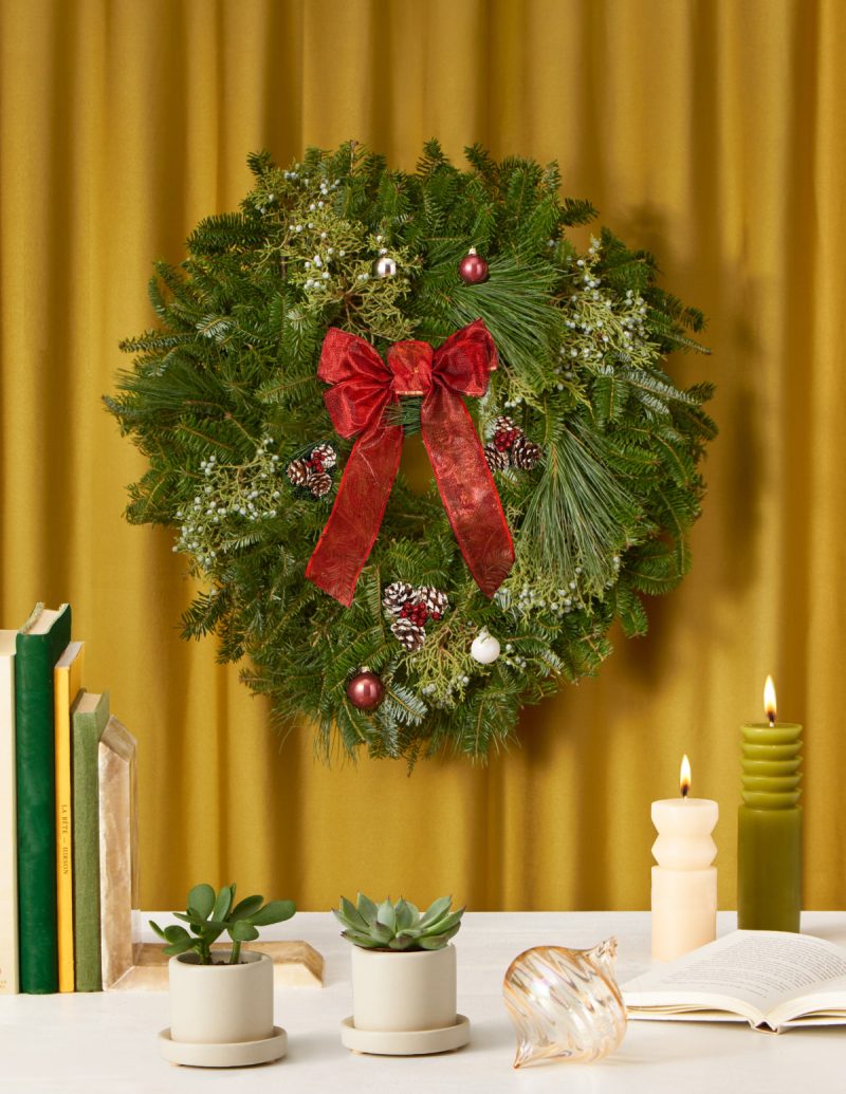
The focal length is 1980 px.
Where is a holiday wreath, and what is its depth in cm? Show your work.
Position in the image: (478, 405)
Edges: (334, 155), (500, 742)
Span in pixels = √((500 - 334)² + (742 - 155)²) = 610 px
Real span ≈ 56.8 cm
Distance = focal length · real span / span in pixels = 1980 · 56.8 / 610 = 184.4 cm
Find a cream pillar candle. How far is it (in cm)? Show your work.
Position in the image: (683, 872)
Edges: (679, 956), (685, 756)
Span in pixels = √((685 - 679)² + (956 - 756)²) = 200 px
Real span ≈ 15.0 cm
Distance = focal length · real span / span in pixels = 1980 · 15.0 / 200 = 148.5 cm
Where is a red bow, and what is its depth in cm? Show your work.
Position in the image: (386, 446)
Edges: (349, 604), (410, 341)
Span in pixels = √((410 - 349)² + (604 - 341)²) = 270 px
Real span ≈ 24.9 cm
Distance = focal length · real span / span in pixels = 1980 · 24.9 / 270 = 182.6 cm
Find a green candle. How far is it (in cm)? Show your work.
Position in the image: (771, 822)
Edges: (769, 930), (771, 679)
Span in pixels = √((771 - 769)² + (930 - 679)²) = 251 px
Real span ≈ 19.0 cm
Distance = focal length · real span / span in pixels = 1980 · 19.0 / 251 = 149.9 cm
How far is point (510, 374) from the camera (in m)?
1.838
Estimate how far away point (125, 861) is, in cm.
142.5
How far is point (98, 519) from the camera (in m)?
2.010
